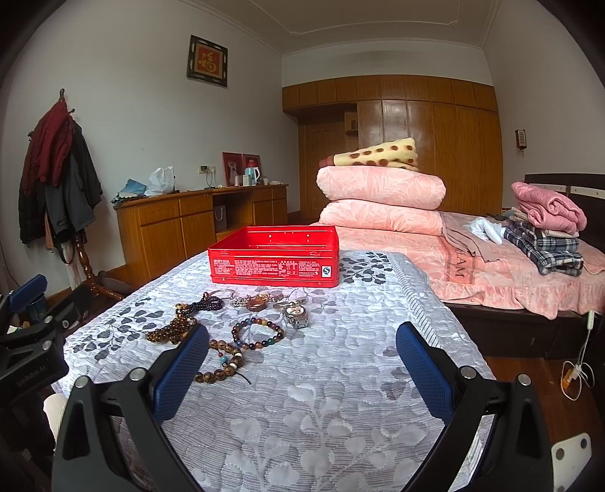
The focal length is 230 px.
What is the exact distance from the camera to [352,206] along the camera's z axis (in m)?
1.122

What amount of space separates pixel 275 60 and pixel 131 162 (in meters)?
3.312

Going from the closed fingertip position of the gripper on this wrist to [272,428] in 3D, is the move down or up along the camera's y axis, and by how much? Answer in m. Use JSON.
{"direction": "down", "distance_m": 0.098}

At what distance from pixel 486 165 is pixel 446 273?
3061 mm

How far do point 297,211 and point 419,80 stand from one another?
10.796ft

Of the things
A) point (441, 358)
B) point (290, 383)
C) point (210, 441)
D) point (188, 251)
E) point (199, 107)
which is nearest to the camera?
point (441, 358)

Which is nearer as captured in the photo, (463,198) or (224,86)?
(224,86)

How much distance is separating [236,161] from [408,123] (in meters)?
2.575

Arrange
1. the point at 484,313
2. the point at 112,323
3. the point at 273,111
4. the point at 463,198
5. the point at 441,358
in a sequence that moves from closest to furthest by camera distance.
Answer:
the point at 441,358
the point at 112,323
the point at 484,313
the point at 463,198
the point at 273,111

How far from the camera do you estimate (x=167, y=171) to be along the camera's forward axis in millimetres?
1608

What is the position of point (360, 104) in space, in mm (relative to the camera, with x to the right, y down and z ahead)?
(917, -2416, 3017)

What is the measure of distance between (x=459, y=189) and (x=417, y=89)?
65.82 inches

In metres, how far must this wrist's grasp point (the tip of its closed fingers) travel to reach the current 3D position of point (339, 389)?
0.111

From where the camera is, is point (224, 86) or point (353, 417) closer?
point (353, 417)

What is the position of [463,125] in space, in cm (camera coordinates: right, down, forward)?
(237.9, -195.5, 241.6)

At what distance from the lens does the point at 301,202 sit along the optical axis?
4526 millimetres

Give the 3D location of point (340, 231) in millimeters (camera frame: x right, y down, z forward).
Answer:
(183, -126, 1094)

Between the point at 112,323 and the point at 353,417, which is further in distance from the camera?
the point at 112,323

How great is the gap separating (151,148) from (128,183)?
47.1 cm

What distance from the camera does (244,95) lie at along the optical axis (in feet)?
8.819

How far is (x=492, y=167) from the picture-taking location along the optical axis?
2389 millimetres

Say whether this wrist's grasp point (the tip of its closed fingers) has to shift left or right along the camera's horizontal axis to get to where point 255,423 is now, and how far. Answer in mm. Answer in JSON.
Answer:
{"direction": "left", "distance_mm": 39}

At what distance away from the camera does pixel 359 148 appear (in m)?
3.296

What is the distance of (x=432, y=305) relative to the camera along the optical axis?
32.3 cm

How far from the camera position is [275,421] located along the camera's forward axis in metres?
0.155

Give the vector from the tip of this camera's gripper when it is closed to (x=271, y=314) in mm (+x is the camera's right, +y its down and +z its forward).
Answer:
(-46, 45, 200)

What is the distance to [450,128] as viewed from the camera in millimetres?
2532
